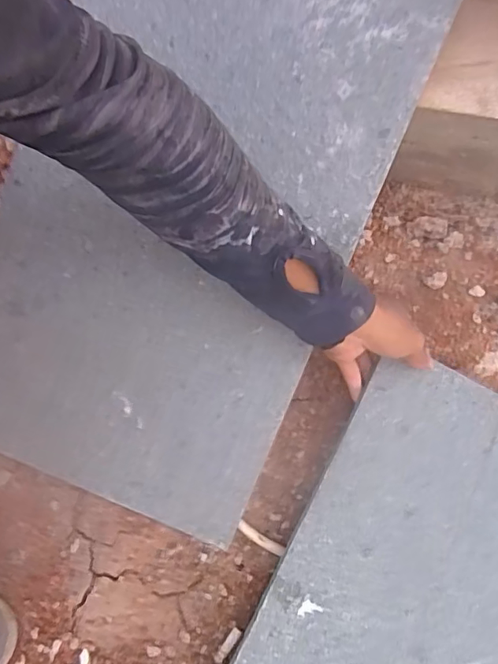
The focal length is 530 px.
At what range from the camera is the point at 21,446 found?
49.1 centimetres

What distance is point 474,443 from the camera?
0.491 metres

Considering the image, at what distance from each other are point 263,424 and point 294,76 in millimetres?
291

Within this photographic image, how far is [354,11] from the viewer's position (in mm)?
404

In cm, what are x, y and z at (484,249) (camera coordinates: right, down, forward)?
(24.2, -8.6, 54.8)

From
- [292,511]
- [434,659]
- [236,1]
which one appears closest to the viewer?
[236,1]

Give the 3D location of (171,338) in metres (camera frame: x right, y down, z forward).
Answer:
(-0.068, 0.005, 0.466)

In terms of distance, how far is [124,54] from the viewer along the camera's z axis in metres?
0.276

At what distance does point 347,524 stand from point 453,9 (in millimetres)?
421

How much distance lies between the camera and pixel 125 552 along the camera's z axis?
501mm

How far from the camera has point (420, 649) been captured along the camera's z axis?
1.480 feet

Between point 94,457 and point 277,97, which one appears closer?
point 277,97

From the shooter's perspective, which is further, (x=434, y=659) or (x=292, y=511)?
(x=292, y=511)

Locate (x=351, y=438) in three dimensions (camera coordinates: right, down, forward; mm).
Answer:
(91, 93, 482)

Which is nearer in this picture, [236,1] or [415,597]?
[236,1]

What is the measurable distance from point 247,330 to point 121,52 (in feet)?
0.804

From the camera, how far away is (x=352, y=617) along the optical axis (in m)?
0.451

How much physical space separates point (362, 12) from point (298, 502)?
1.411 ft

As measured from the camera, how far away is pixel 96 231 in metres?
0.455

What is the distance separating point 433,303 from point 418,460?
0.160 m

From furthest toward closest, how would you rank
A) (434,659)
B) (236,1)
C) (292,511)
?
(292,511)
(434,659)
(236,1)

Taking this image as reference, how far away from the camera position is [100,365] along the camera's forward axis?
47.5cm

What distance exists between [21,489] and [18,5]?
0.432 metres
